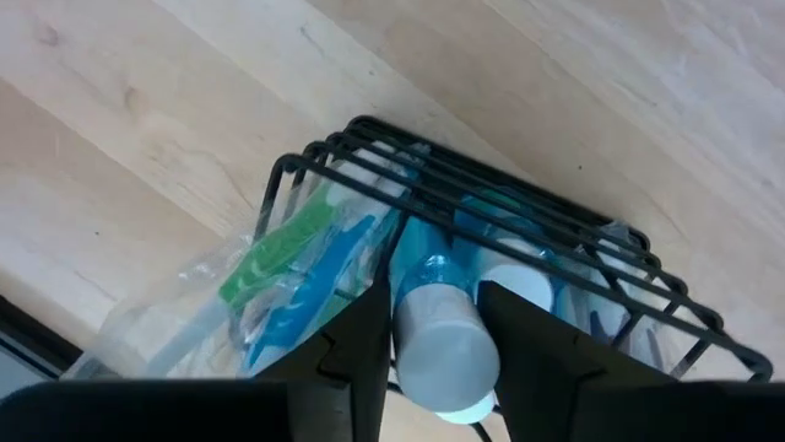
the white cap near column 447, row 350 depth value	3 inches
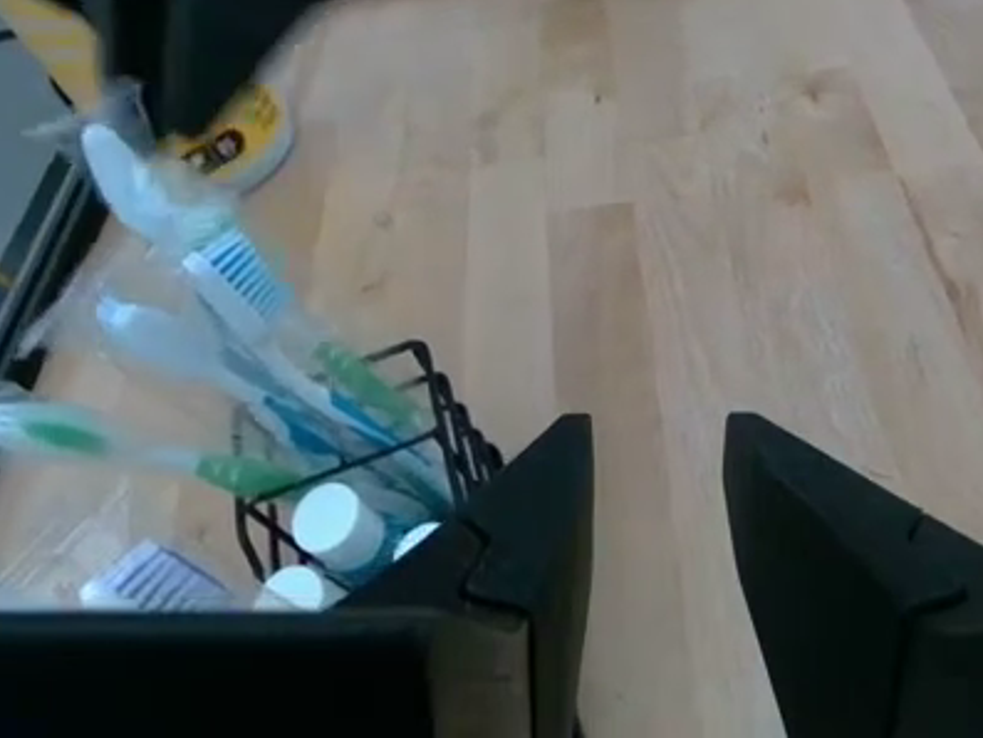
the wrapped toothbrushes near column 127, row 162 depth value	8 inches
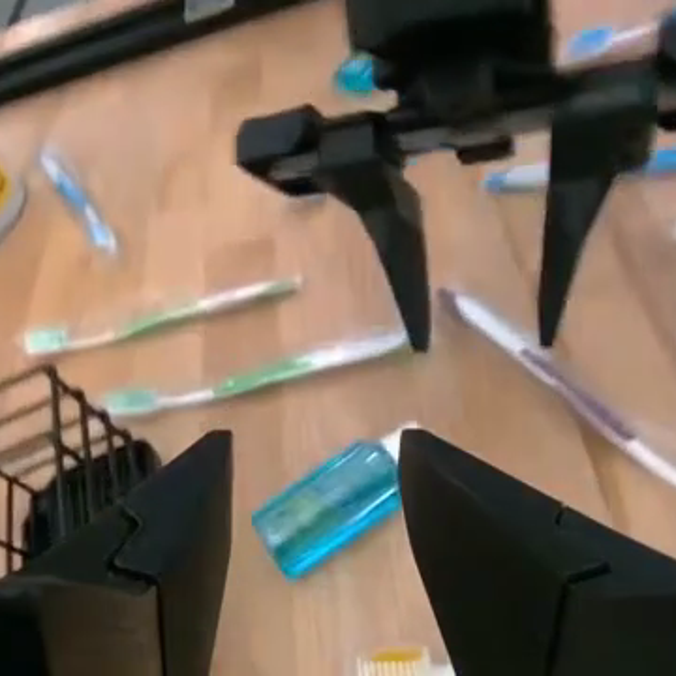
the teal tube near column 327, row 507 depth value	11 inches
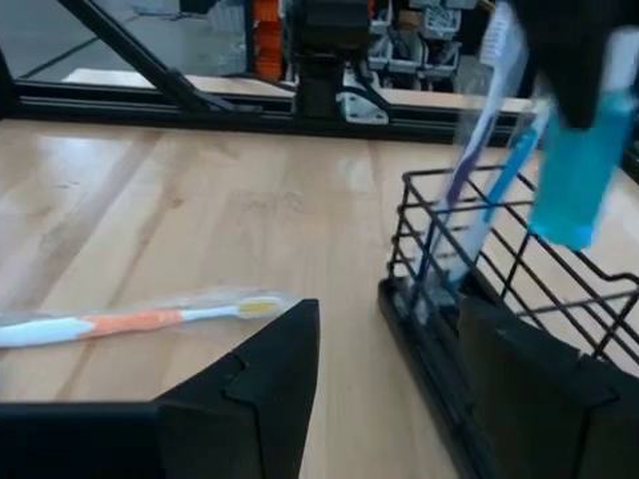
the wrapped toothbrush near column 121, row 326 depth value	10 inches
